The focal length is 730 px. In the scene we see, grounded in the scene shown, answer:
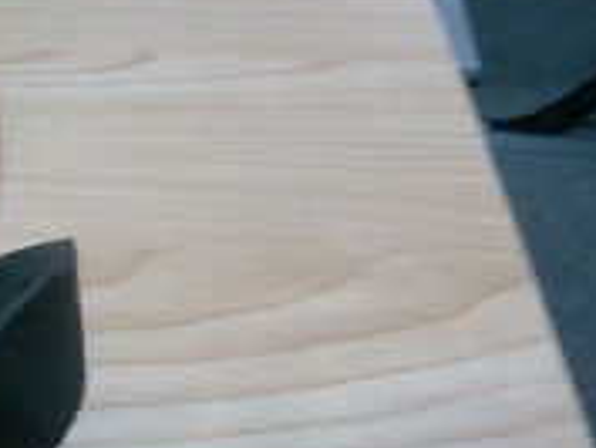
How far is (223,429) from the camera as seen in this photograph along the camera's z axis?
143 millimetres

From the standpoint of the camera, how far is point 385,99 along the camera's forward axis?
24.2cm

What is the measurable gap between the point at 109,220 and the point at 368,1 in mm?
160

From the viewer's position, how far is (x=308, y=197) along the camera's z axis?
0.20 metres

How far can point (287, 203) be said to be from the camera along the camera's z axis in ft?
0.65

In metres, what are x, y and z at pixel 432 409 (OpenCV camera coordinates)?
(0.028, 0.038, 0.150)

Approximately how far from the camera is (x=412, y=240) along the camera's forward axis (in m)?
0.19

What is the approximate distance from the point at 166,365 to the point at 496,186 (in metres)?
0.11

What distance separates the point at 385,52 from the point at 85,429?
0.18 m

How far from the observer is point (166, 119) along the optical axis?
22.7cm

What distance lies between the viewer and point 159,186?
7.93 inches

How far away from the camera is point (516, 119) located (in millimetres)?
1291

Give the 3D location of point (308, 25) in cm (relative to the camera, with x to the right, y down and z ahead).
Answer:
(0.4, -7.5, 28.0)

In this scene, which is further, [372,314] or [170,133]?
[170,133]

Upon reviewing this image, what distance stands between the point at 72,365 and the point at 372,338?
86mm

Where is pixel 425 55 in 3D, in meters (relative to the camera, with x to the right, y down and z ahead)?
(0.046, -0.061, 0.266)

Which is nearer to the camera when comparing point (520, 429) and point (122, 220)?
point (520, 429)

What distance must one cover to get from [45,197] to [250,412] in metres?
0.09

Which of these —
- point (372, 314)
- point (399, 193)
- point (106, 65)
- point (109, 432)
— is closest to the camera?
point (109, 432)

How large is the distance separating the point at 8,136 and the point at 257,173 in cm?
7.5

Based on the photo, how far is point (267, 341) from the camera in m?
0.16

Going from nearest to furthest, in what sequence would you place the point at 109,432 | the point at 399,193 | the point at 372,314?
the point at 109,432 < the point at 372,314 < the point at 399,193

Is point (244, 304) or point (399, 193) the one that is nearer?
point (244, 304)
